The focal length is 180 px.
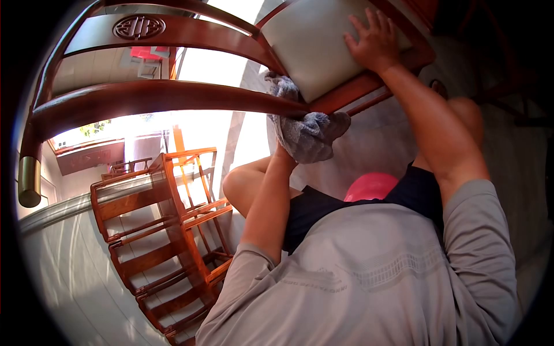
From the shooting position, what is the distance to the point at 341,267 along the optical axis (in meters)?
0.238

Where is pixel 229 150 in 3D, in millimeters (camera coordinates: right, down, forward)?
(-399, -206, 1169)

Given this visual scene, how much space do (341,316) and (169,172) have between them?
1102mm

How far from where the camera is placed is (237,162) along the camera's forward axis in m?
1.140

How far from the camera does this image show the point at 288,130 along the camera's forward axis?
37.7 centimetres

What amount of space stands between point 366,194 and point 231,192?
0.512 meters

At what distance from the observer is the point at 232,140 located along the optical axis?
113.9cm

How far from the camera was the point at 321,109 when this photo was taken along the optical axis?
40.0cm

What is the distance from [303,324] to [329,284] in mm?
81

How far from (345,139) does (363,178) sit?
0.667 ft

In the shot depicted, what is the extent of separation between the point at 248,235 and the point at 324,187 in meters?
0.608

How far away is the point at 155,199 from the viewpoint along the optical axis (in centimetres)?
109.5

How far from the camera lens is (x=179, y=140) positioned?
1.462 metres

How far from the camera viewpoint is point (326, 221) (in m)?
0.378

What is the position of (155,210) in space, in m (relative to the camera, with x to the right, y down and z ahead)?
(-1.048, 0.238, 1.113)

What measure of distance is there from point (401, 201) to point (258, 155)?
871 mm

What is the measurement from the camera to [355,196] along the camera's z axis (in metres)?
0.680

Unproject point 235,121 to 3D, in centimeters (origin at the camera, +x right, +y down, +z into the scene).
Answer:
(-34.0, -38.7, 108.3)
